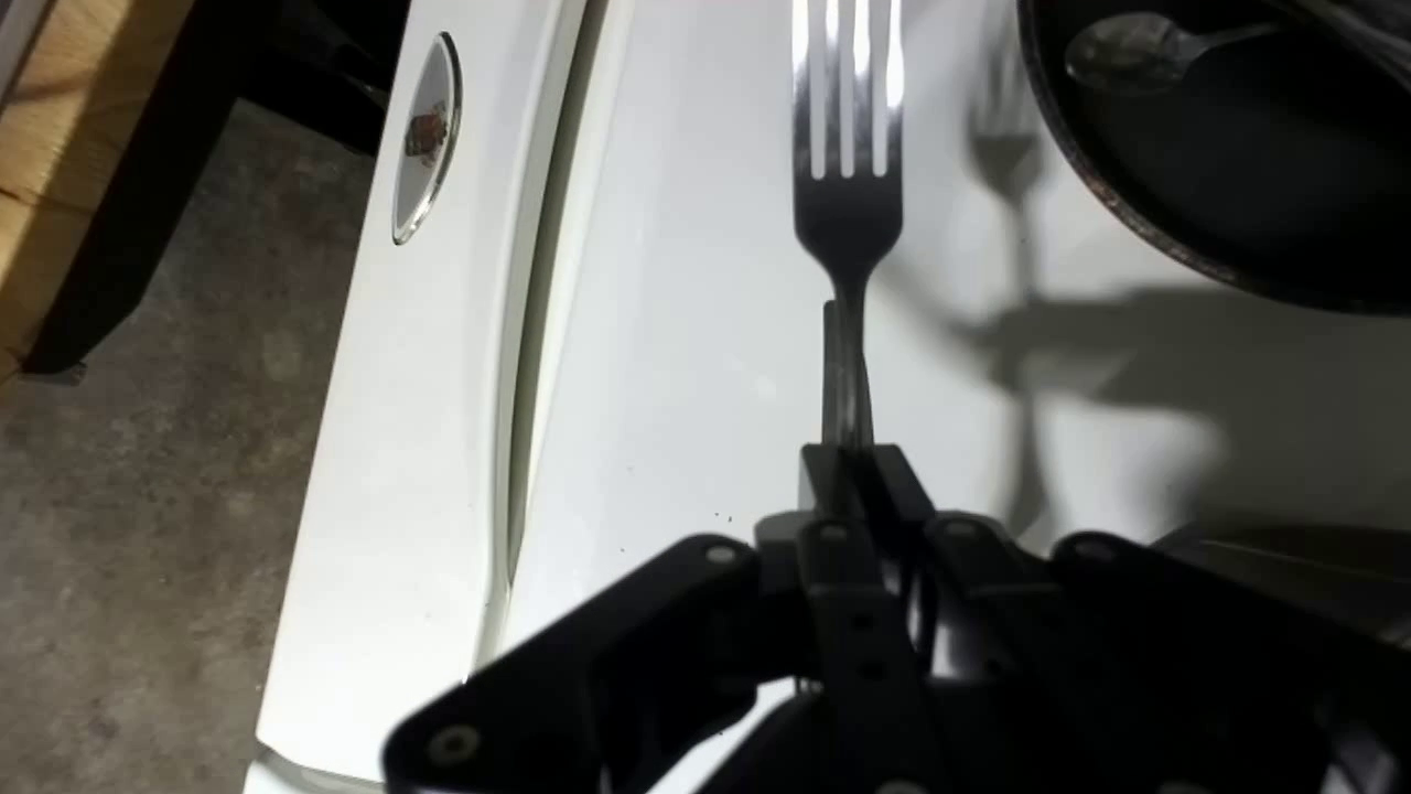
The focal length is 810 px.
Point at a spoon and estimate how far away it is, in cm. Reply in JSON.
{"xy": [1133, 51], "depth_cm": 27.6}
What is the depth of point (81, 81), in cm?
35.1
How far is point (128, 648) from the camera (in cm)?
128.8
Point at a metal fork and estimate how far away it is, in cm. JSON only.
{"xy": [844, 191], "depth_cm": 17.2}
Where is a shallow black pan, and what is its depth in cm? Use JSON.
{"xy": [1247, 167], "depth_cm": 27.0}
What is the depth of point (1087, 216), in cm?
27.7
